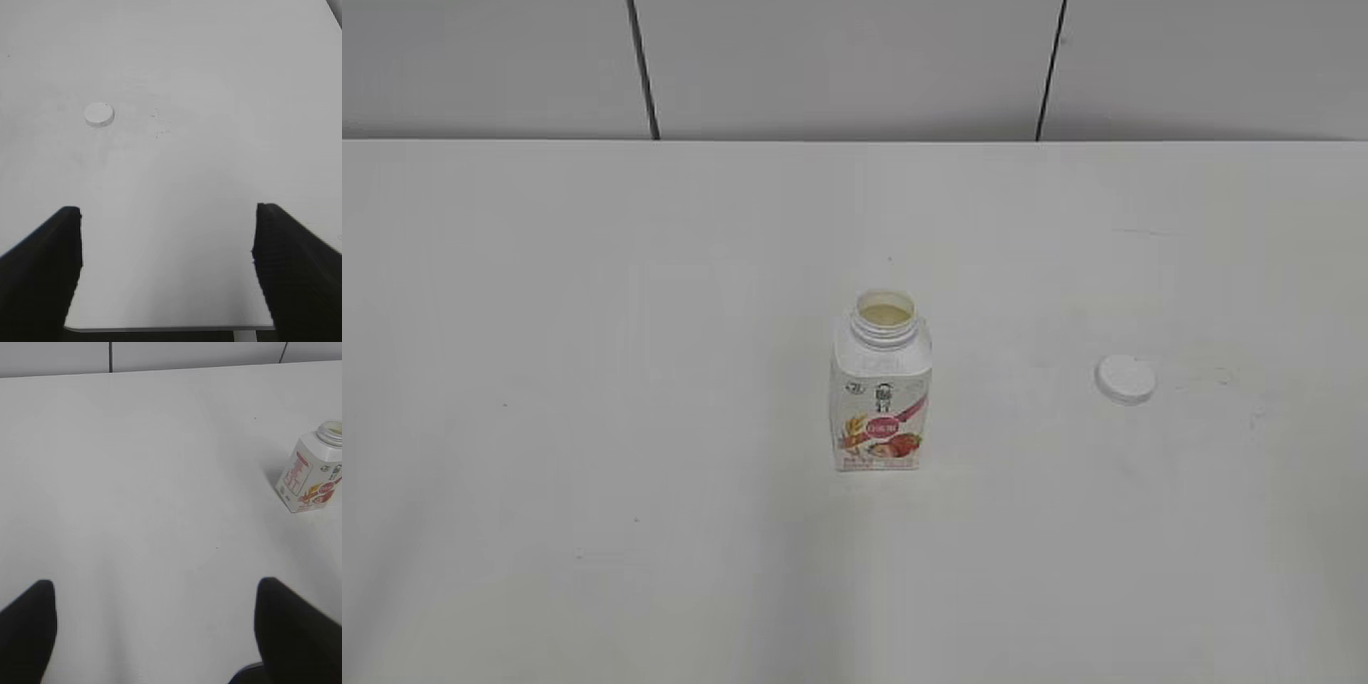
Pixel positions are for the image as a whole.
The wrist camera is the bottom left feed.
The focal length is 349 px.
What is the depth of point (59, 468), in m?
0.499
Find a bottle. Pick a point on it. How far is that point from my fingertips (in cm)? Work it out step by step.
Where the fingertips would meet: at (156, 604), depth ≈ 12.0 cm
Bottle: at (313, 468), depth ≈ 42.2 cm
Ahead = object depth - fingertip depth = 42.2 - 12.0 = 30.2 cm
Right of the fingertips ≈ 19.5 cm
Down from the fingertips ≈ -7.5 cm
Total distance = sqrt(ahead^2 + right^2 + down^2) = sqrt(30.2^2 + 19.5^2 + (-7.5)^2) = 36.7 cm
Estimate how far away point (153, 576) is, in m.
0.392
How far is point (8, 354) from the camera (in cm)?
62.4
